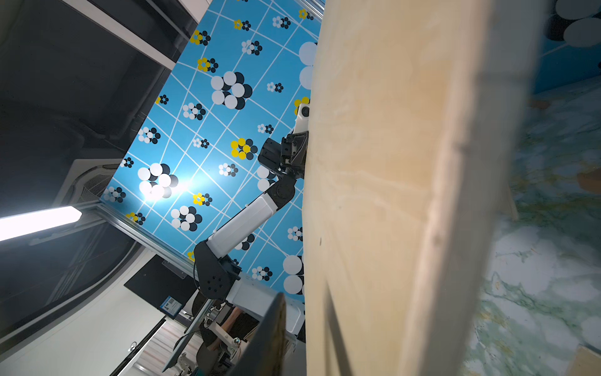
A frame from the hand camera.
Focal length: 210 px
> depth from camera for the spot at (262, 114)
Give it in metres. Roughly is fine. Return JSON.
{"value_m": 0.78}
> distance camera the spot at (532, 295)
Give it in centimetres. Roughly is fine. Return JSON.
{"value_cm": 29}
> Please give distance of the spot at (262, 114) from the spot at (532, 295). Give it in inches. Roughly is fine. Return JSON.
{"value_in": 31}
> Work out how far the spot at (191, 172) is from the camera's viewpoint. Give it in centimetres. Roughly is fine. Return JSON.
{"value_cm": 81}
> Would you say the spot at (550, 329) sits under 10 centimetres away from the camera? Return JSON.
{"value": false}
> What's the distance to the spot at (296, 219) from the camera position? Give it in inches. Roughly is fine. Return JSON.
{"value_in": 32}
